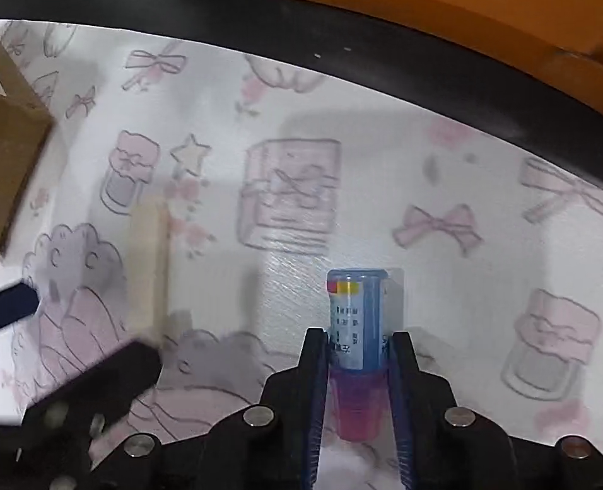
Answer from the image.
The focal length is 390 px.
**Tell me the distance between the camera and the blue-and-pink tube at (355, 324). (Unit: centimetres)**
About 11.0 cm.

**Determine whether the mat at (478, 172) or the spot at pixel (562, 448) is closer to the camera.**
The spot at pixel (562, 448) is in front.

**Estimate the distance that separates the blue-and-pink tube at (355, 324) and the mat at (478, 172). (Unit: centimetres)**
It comes to 6.5 cm.

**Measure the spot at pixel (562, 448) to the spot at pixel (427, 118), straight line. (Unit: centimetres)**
roughly 11.0 cm

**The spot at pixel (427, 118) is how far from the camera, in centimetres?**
About 12.5 cm from the camera.

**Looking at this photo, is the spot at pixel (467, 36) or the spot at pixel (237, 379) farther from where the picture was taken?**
The spot at pixel (237, 379) is further away.

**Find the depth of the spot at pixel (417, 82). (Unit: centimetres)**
12.7 cm, roughly.

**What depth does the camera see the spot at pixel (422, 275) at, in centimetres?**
I'd say 12.4 cm.

